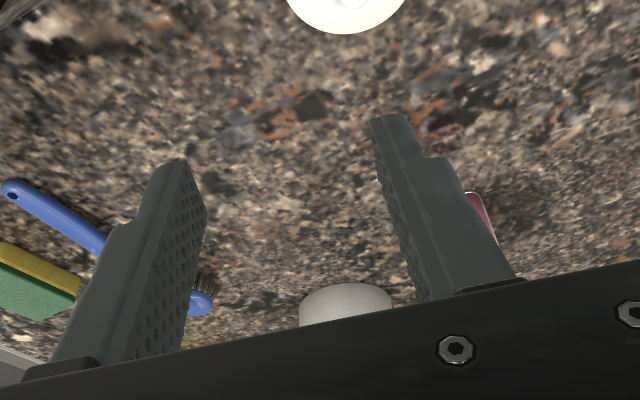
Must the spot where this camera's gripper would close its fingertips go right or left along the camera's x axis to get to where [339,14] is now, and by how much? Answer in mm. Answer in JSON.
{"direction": "right", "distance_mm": 23}

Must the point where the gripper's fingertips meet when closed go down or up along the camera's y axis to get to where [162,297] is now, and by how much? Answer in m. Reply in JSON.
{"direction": "down", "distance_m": 0.031}

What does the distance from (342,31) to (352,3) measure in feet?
0.148

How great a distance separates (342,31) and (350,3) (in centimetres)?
4.5

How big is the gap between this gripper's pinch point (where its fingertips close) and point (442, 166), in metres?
0.053

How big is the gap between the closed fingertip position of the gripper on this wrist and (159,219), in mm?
43

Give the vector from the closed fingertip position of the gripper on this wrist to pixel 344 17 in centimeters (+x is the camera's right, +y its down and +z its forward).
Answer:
(2.6, -10.9, 17.9)

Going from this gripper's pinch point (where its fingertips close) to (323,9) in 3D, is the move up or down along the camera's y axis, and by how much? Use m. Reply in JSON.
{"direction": "up", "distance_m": 0.112}

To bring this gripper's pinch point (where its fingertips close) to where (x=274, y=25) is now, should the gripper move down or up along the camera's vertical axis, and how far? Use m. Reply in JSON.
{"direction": "up", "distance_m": 0.111}

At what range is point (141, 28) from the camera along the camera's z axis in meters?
0.346

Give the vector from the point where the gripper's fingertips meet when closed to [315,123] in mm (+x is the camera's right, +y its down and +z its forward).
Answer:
(7, -54, 269)

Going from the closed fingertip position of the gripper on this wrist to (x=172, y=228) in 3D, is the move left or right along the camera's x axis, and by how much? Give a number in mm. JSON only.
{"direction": "left", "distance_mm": 25}

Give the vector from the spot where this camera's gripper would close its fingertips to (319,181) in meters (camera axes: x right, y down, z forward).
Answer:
(0.010, -0.008, 0.323)

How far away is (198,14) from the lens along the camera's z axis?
13.43 inches

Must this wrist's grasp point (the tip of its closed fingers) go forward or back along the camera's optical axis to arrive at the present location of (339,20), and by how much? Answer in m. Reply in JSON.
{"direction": "forward", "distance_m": 0.182}

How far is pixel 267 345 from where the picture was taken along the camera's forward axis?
0.065m

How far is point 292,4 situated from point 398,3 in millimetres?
69

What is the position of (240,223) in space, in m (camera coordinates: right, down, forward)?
(-0.080, 0.024, 0.513)

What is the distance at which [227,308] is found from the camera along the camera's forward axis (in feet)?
2.097

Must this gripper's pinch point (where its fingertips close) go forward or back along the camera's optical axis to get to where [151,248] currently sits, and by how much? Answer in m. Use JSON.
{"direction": "back", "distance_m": 0.039}
